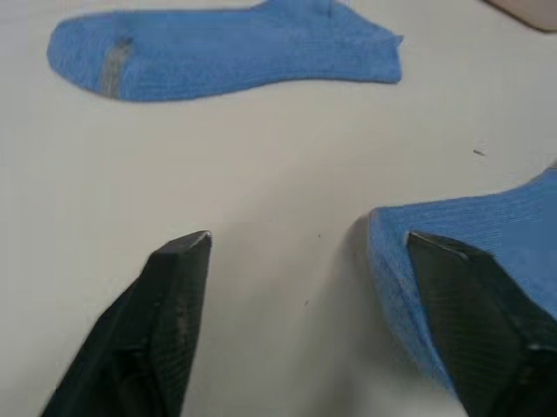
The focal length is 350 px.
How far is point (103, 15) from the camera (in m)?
0.191
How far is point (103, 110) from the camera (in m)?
0.163
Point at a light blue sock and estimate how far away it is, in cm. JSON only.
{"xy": [161, 54], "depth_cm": 18.6}
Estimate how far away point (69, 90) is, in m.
0.166
